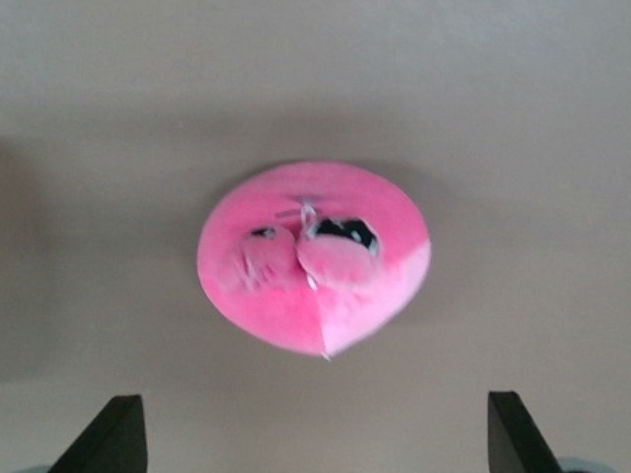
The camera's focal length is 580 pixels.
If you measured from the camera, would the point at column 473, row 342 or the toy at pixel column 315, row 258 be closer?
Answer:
the toy at pixel column 315, row 258
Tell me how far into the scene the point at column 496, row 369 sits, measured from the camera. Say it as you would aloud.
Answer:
five hundred eighty-three millimetres
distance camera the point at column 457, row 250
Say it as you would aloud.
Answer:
five hundred fifty millimetres
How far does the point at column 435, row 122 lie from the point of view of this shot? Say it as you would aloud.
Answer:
five hundred sixteen millimetres
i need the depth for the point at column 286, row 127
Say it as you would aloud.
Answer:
five hundred thirty-two millimetres
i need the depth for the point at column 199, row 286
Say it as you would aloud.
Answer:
five hundred eighty-eight millimetres
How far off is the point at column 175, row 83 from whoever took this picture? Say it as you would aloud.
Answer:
five hundred thirty millimetres
